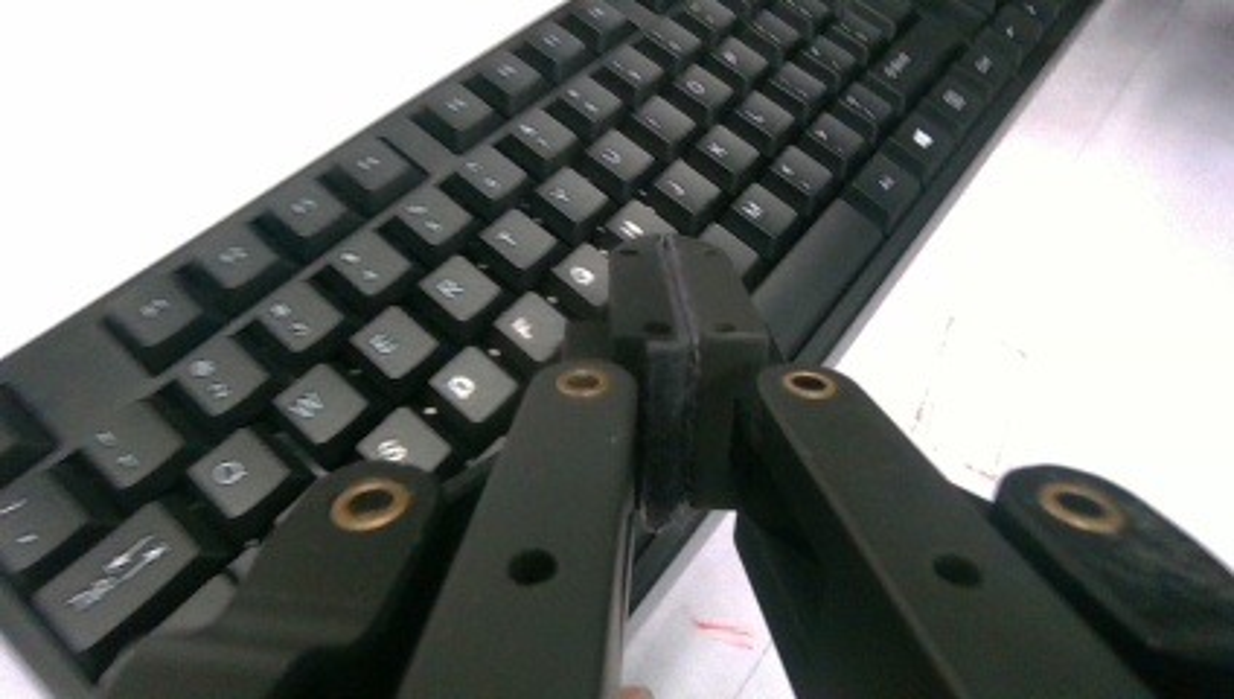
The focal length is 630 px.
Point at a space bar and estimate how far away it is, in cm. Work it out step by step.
Pixel: (804, 286)
Edges: (787, 256), (837, 296)
Size in pixels = sqrt((837 - 787)**2 + (296 - 256)**2) = 64 px
True size ~ 1.6 cm
Distance from the camera = focal length * true size / size in pixels = 630 * 1.6 / 64 = 15.8 cm
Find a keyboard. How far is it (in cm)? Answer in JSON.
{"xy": [333, 339], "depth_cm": 13.5}
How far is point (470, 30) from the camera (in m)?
0.212
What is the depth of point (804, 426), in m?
0.071
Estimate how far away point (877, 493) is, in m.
0.062
